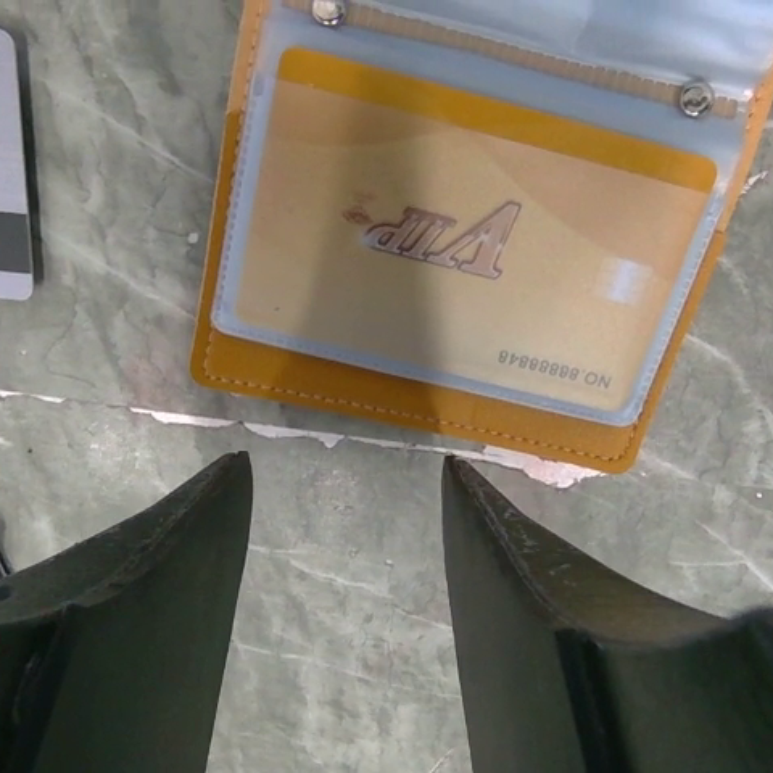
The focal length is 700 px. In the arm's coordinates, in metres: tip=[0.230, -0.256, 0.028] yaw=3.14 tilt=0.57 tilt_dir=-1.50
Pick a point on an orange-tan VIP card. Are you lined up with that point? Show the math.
Orange-tan VIP card: at (462, 250)
Going straight down, the gripper lands at: (352, 439)
Error right in the picture ≈ 0.024 m
Error up in the picture ≈ 0.047 m
Picture right, in the arm's axes = (cos(yaw), sin(yaw)) = (cos(3.14), sin(3.14)) = (-1.000, 0.002)
Picture up, in the arm's axes = (-sin(yaw), cos(yaw)) = (-0.002, -1.000)
Move = error right × picture right + error up × picture up = 0.024 × (-1.000, 0.002) + 0.047 × (-0.002, -1.000) = (-0.024, -0.047) m
New position = tip + move = (0.230, -0.256) + (-0.024, -0.047) = (0.206, -0.303) m
Length of the move = √((-0.024)² + (-0.047)²) = 0.053 m
Lined up (within 0.02 m)? 0.053 ≥ 0.02, so no
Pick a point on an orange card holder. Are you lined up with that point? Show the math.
Orange card holder: at (487, 161)
Going straight down, the gripper lands at: (352, 439)
Error right in the picture ≈ 0.028 m
Error up in the picture ≈ 0.064 m
Picture right, in the arm's axes = (cos(yaw), sin(yaw)) = (cos(3.14), sin(3.14)) = (-1.000, 0.002)
Picture up, in the arm's axes = (-sin(yaw), cos(yaw)) = (-0.002, -1.000)
Move = error right × picture right + error up × picture up = 0.028 × (-1.000, 0.002) + 0.064 × (-0.002, -1.000) = (-0.028, -0.064) m
New position = tip + move = (0.230, -0.256) + (-0.028, -0.064) = (0.202, -0.320) m
Length of the move = √((-0.028)² + (-0.064)²) = 0.070 m
Lined up (within 0.02 m)? 0.070 ≥ 0.02, so no
